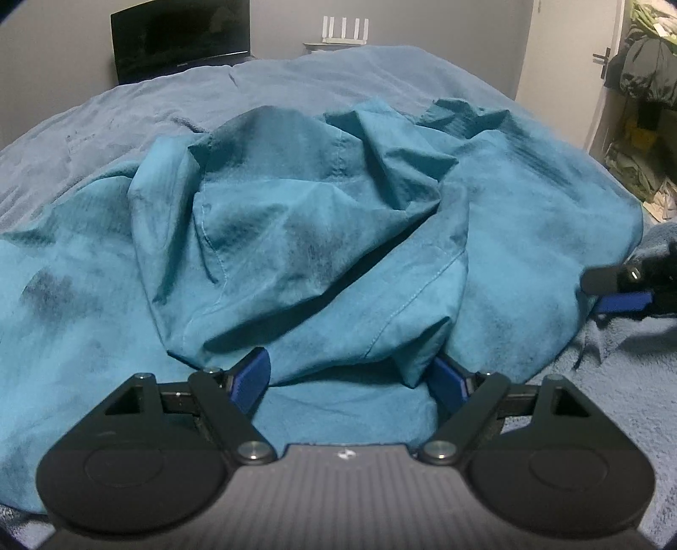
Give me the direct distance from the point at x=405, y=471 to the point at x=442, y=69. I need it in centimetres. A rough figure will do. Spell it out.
Eighty-nine centimetres.

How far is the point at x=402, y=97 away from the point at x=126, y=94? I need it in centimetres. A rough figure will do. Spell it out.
Seventy-six centimetres.

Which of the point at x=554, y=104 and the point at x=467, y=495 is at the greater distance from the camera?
The point at x=554, y=104.

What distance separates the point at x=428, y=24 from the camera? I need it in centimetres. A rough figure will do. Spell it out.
One hundred fifty centimetres.

